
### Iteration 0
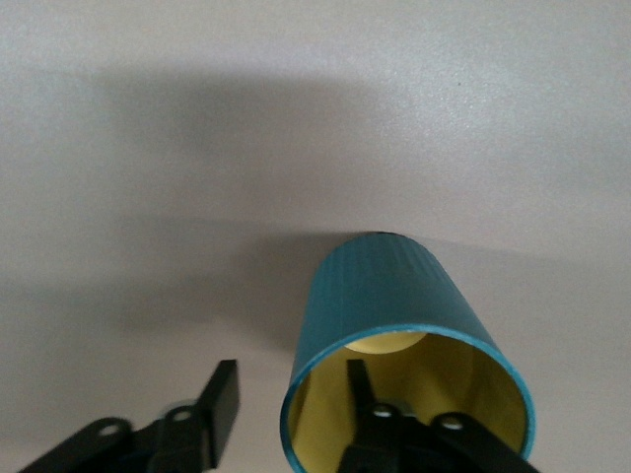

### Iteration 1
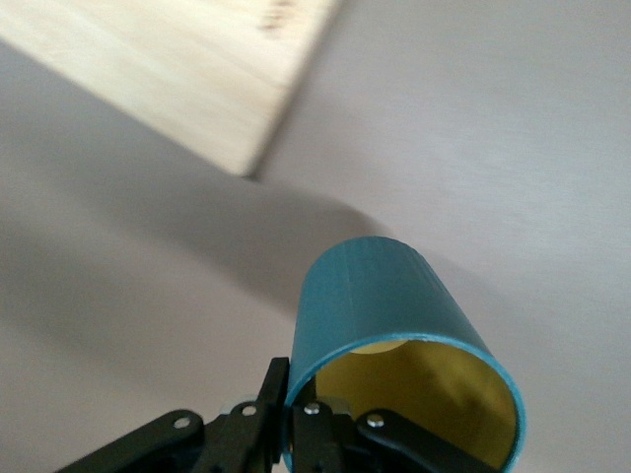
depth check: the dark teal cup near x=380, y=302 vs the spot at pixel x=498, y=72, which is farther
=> Comparing how far the dark teal cup near x=380, y=302 and the spot at pixel x=498, y=72 are from the camera, the farther is the spot at pixel x=498, y=72.
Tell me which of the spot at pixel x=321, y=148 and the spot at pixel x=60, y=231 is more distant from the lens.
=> Out of the spot at pixel x=321, y=148 and the spot at pixel x=60, y=231, the one further from the camera is the spot at pixel x=60, y=231.
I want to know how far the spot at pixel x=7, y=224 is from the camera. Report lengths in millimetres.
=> The distance from the camera to the spot at pixel x=7, y=224 comes out to 290mm.
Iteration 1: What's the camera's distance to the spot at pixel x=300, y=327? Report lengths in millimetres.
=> The estimated depth of the spot at pixel x=300, y=327 from the camera is 146mm.
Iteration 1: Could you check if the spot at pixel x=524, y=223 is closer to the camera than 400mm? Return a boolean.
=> True
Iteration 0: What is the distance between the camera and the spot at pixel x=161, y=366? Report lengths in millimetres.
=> Seen from the camera, the spot at pixel x=161, y=366 lies at a depth of 225mm.
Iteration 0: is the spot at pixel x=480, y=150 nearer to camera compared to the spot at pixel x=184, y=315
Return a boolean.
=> True
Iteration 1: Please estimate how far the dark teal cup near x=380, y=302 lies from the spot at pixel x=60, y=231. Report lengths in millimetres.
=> In the real scene, the dark teal cup near x=380, y=302 and the spot at pixel x=60, y=231 are separated by 269mm, point to point.
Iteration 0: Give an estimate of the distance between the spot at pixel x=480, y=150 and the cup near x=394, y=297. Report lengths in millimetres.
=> distance from the spot at pixel x=480, y=150 to the cup near x=394, y=297 is roughly 92mm
